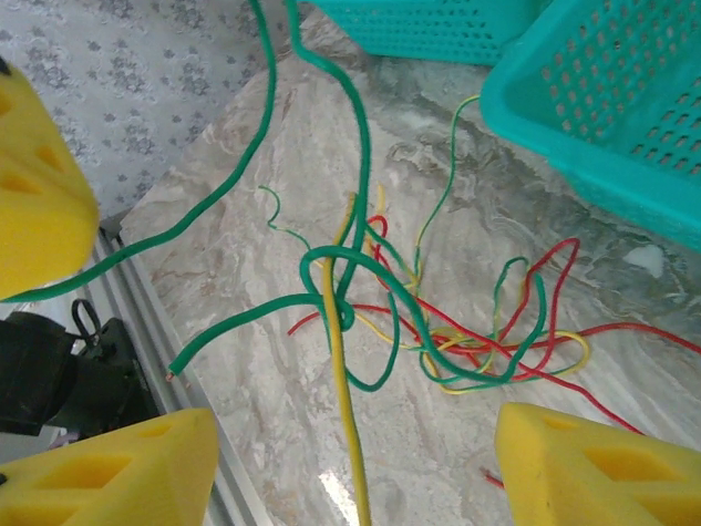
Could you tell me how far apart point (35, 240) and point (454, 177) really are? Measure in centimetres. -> ~31.5 cm.
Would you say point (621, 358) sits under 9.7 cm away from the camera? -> No.
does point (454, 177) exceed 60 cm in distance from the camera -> No.
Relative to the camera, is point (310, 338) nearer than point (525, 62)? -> No.
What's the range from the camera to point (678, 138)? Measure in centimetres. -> ~27.3 cm.
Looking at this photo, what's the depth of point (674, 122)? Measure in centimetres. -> ~27.9 cm.
